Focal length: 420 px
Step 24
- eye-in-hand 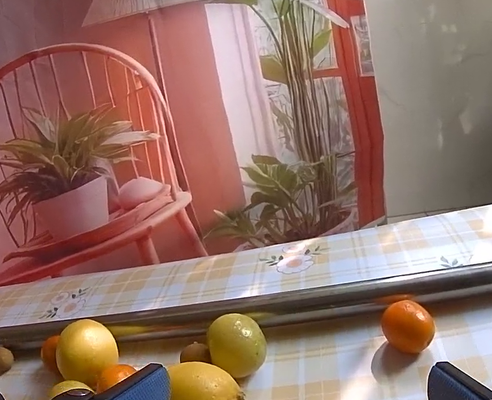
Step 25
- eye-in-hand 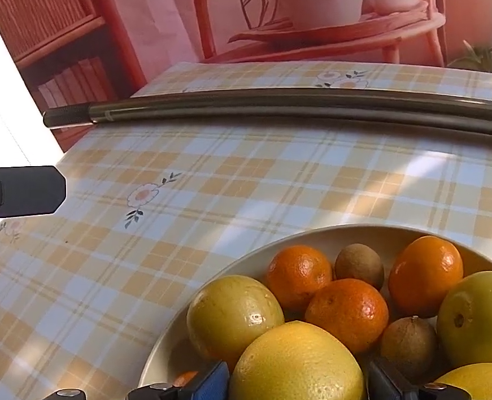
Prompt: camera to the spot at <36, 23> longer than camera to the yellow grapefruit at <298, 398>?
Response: yep

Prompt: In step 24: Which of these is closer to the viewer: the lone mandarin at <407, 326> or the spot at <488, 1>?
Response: lone mandarin at <407, 326>

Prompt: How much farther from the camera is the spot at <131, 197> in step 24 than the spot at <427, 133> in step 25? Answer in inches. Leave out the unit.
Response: 17

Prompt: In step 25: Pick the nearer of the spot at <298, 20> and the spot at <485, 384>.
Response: spot at <485, 384>

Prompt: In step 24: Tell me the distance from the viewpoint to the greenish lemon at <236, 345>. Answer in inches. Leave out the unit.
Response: 11

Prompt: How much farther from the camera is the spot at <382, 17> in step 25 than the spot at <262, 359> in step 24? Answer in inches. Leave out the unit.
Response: 14

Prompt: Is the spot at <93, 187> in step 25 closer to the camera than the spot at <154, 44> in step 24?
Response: yep

